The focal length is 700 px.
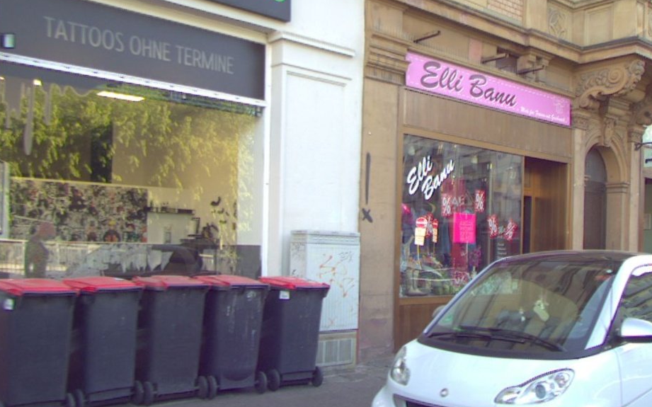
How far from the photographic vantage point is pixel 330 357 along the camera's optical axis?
7.58 m

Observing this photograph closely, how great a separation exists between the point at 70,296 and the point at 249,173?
10.3ft

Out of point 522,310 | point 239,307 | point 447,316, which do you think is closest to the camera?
point 522,310

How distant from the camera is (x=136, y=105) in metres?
10.7

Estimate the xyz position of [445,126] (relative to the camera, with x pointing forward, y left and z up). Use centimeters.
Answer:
(939, -159, 98)

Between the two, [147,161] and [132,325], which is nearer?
[132,325]

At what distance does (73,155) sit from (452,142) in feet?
27.4

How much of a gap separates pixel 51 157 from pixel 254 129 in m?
9.26

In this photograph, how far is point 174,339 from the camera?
6015 millimetres

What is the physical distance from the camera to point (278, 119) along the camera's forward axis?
781 cm

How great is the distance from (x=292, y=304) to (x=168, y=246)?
13.7 ft

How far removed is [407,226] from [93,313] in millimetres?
6174

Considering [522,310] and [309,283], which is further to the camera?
[309,283]

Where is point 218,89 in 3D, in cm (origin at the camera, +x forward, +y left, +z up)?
(750, 113, 115)

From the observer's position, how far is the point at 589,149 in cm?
1180

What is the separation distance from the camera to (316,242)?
7502 millimetres

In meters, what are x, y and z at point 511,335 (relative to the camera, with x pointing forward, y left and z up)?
(4.25, -1.13, -0.78)

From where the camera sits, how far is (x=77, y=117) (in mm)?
11735

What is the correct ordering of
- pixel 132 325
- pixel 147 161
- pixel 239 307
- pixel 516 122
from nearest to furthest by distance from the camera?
1. pixel 132 325
2. pixel 239 307
3. pixel 516 122
4. pixel 147 161

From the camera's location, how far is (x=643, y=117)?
12.9 m

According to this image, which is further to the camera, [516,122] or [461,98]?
[516,122]

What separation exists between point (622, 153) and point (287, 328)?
841 cm

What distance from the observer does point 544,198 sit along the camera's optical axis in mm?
11611
